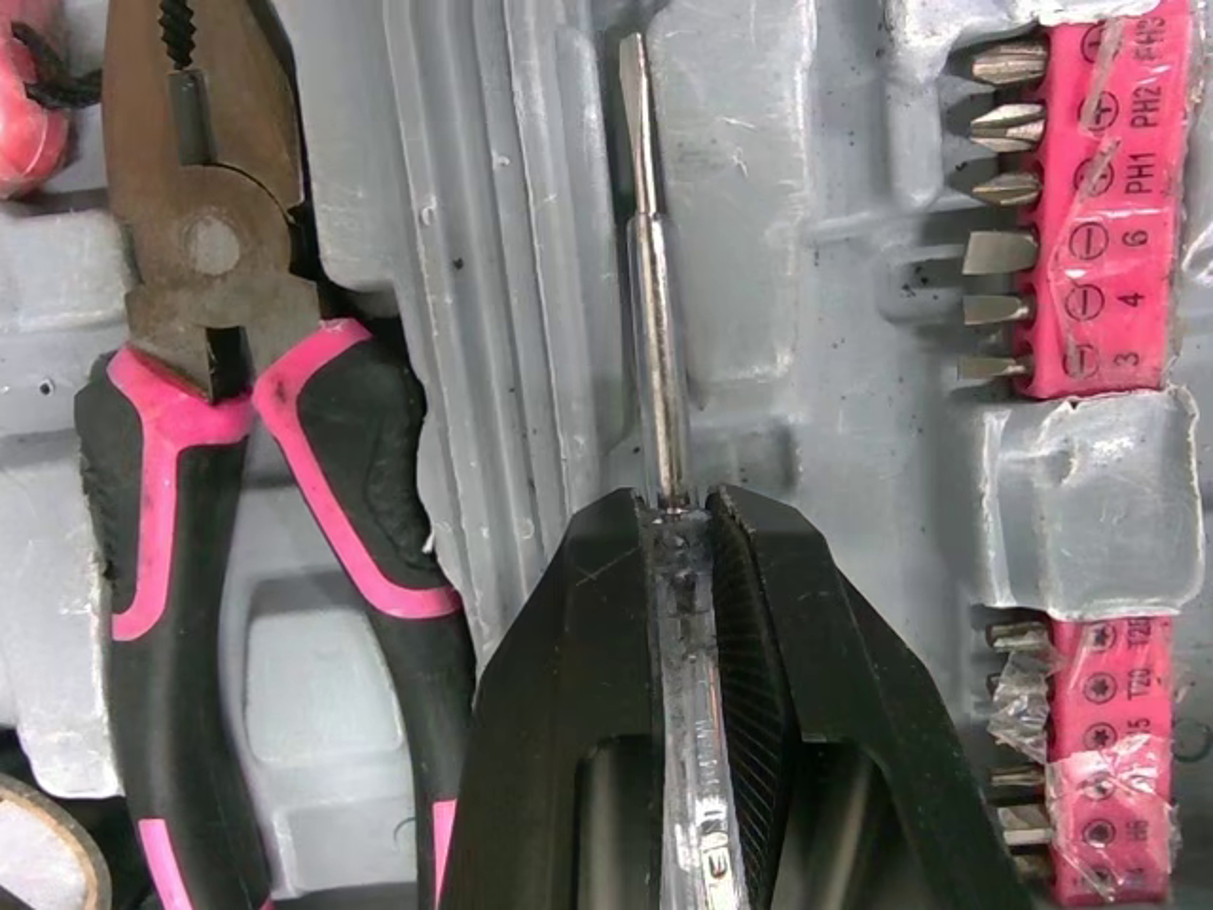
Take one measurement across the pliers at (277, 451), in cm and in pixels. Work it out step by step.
True span: about 4.7 cm
Edge pixels: (84, 474), (417, 436)
Span in the image = sqrt((417 - 84)^2 + (474 - 436)^2) = 335 px
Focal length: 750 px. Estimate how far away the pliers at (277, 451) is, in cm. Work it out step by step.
Distance from the camera = focal length * true span / span in the image = 750 * 4.7 / 335 = 10.5 cm
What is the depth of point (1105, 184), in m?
0.091
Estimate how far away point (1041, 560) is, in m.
0.101
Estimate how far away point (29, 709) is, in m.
0.109
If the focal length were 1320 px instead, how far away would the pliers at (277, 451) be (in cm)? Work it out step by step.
Distance from the camera = focal length * true span / span in the image = 1320 * 4.7 / 335 = 18.5 cm
